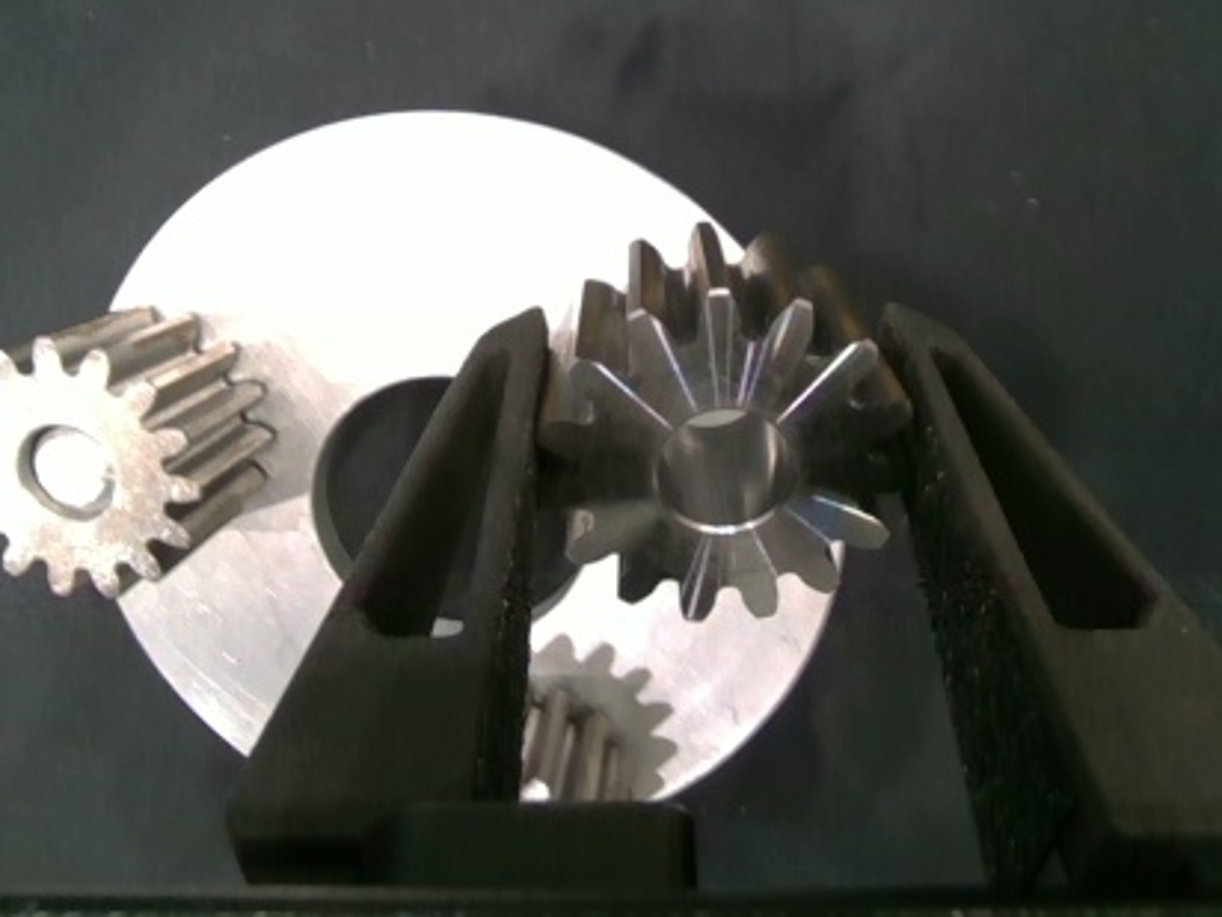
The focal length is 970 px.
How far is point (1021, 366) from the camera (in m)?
0.162
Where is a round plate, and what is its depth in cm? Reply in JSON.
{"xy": [407, 224], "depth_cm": 15.6}
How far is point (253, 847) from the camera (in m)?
0.063
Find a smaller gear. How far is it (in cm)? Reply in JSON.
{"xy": [111, 443], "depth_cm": 14.0}
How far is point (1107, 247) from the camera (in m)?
0.156
